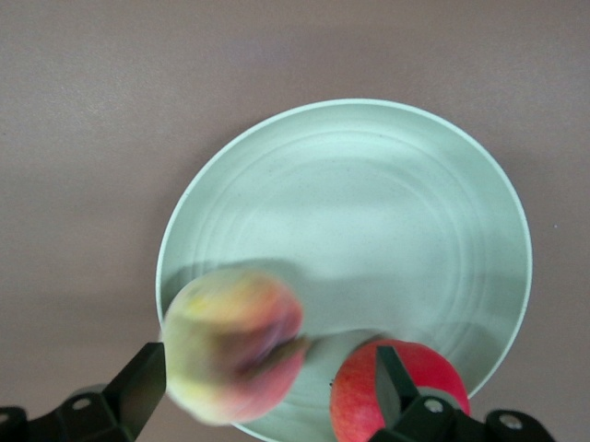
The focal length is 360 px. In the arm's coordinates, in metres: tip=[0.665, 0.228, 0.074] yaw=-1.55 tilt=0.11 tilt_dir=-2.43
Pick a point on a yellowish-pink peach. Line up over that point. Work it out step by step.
Yellowish-pink peach: pixel (230, 344)
Where the gripper would land: (273, 320)
Error right in the picture ≈ -0.022 m
Error up in the picture ≈ -0.007 m
Picture right, in the arm's axes = (cos(yaw), sin(yaw)) = (cos(-1.55), sin(-1.55)) = (0.021, -1.000)
Picture up, in the arm's axes = (-sin(yaw), cos(yaw)) = (1.000, 0.021)
Move = error right × picture right + error up × picture up = -0.022 × (0.021, -1.000) + (-0.007) × (1.000, 0.021) = (-0.007, 0.022) m
New position = tip + move = (0.665, 0.228) + (-0.007, 0.022) = (0.658, 0.250) m
Distance to move = √((-0.007)² + 0.022²) = 0.023 m
Lined up to begin with (within 0.02 m)? 0.023 ≥ 0.02, so no
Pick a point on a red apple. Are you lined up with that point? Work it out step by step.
Red apple: pixel (356, 405)
Where the gripper would land: (273, 320)
Error right in the picture ≈ 0.044 m
Error up in the picture ≈ -0.048 m
Picture right, in the arm's axes = (cos(yaw), sin(yaw)) = (cos(-1.55), sin(-1.55)) = (0.021, -1.000)
Picture up, in the arm's axes = (-sin(yaw), cos(yaw)) = (1.000, 0.021)
Move = error right × picture right + error up × picture up = 0.044 × (0.021, -1.000) + (-0.048) × (1.000, 0.021) = (-0.047, -0.045) m
New position = tip + move = (0.665, 0.228) + (-0.047, -0.045) = (0.618, 0.183) m
Distance to move = √((-0.047)² + (-0.045)²) = 0.065 m
Lined up (within 0.02 m)? 0.065 ≥ 0.02, so no
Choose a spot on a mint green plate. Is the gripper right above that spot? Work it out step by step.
Mint green plate: pixel (370, 229)
Where the gripper would land: (273, 320)
Error right in the picture ≈ 0.064 m
Error up in the picture ≈ 0.041 m
Picture right, in the arm's axes = (cos(yaw), sin(yaw)) = (cos(-1.55), sin(-1.55)) = (0.021, -1.000)
Picture up, in the arm's axes = (-sin(yaw), cos(yaw)) = (1.000, 0.021)
Move = error right × picture right + error up × picture up = 0.064 × (0.021, -1.000) + 0.041 × (1.000, 0.021) = (0.042, -0.063) m
New position = tip + move = (0.665, 0.228) + (0.042, -0.063) = (0.707, 0.165) m
Distance to move = √(0.042² + (-0.063)²) = 0.076 m
Lined up (within 0.02 m)? 0.076 ≥ 0.02, so no
